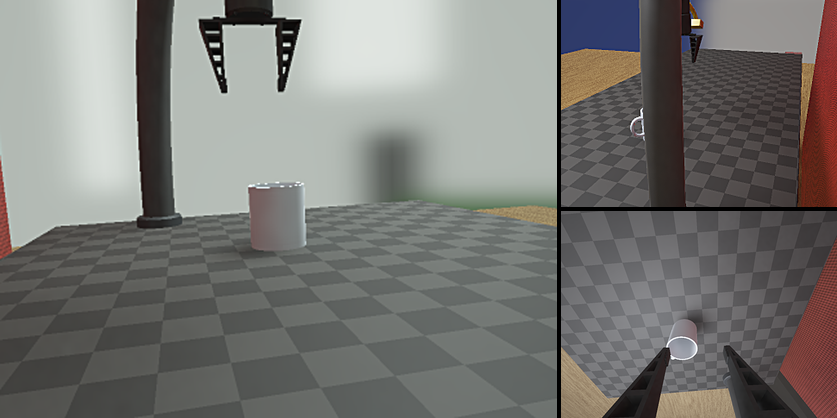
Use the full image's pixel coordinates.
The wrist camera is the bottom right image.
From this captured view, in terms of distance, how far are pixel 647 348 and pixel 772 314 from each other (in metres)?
0.463

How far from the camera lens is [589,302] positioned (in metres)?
0.302

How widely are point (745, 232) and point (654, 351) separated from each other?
18.11 inches

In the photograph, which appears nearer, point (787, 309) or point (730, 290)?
point (730, 290)

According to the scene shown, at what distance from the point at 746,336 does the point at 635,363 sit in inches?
17.77

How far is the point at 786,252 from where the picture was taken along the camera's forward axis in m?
0.265

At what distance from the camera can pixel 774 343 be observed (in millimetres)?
402

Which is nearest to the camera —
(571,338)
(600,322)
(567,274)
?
(567,274)

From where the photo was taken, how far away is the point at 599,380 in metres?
0.457

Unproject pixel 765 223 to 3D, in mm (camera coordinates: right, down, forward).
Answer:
(152, -208, 238)

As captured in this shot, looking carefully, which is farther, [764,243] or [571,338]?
[571,338]

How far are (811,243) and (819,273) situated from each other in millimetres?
92

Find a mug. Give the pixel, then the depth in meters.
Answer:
(683, 344), 0.344 meters

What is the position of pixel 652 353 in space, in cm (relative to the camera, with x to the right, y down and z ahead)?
(-18.1, 15.2, 40.0)

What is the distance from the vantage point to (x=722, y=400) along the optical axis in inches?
80.63

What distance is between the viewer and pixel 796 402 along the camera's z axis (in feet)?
3.470

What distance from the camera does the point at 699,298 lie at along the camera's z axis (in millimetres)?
309

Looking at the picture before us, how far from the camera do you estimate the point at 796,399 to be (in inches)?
42.54
